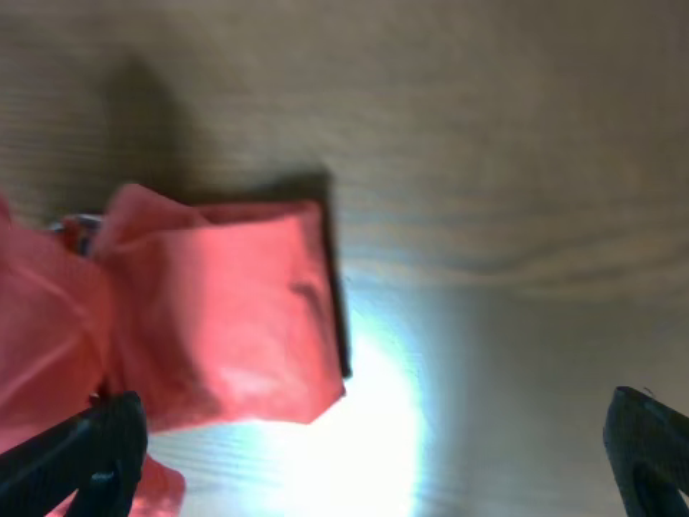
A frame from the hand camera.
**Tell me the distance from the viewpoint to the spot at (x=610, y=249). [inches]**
11.5 inches

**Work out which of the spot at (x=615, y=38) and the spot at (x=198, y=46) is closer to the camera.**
the spot at (x=615, y=38)

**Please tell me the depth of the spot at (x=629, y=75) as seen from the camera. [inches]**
10.6 inches

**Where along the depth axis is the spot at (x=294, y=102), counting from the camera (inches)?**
12.1 inches

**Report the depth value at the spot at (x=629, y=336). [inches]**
11.9 inches

